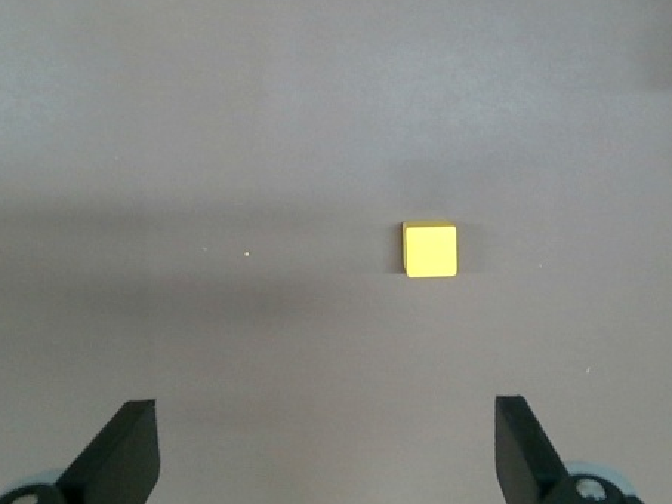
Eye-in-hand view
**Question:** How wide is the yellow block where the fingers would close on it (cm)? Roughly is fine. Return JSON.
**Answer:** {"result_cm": 5}

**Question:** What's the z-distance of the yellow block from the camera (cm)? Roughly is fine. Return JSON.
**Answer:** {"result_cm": 56}

